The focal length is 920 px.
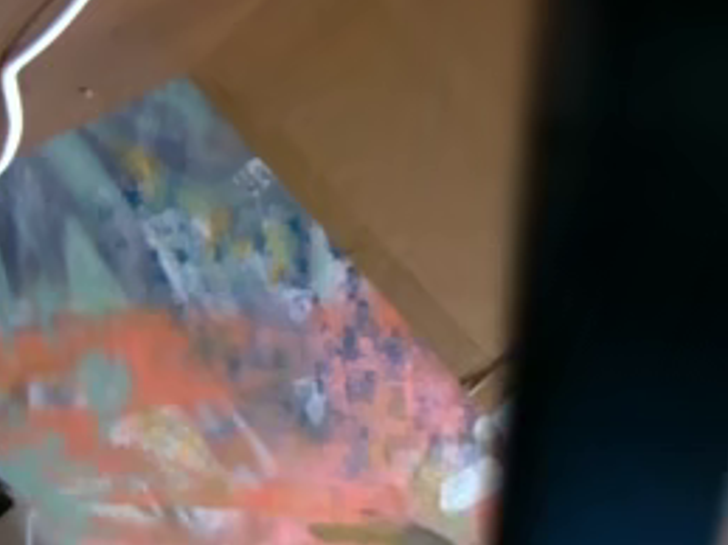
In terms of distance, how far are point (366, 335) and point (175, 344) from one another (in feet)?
0.815

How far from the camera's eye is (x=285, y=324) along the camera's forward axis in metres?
1.134

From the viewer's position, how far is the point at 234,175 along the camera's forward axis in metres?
1.075

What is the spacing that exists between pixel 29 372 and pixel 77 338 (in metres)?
0.098

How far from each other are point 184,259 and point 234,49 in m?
0.264

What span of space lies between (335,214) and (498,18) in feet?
0.938

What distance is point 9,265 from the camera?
3.985ft

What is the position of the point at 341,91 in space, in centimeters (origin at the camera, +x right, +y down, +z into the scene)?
(-1.7, -18.4, 98.0)

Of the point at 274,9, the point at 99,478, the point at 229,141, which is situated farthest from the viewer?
the point at 99,478

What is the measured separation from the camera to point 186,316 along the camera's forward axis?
117.2cm

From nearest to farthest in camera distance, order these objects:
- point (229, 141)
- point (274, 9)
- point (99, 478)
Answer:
point (274, 9) < point (229, 141) < point (99, 478)

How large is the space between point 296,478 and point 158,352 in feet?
0.773

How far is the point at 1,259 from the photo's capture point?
1.215 metres

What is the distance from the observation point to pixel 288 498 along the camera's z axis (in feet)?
4.069

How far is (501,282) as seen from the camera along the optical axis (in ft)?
3.268

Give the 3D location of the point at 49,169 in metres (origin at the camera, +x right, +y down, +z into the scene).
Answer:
(-0.346, -0.112, 1.139)

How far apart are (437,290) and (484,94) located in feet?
0.753

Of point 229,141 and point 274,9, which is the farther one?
point 229,141

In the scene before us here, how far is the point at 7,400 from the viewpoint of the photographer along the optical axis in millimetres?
1315

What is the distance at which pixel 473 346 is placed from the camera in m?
1.043

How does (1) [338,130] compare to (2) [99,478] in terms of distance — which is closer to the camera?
(1) [338,130]

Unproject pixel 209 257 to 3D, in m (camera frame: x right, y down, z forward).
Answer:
(-0.172, -0.015, 1.128)
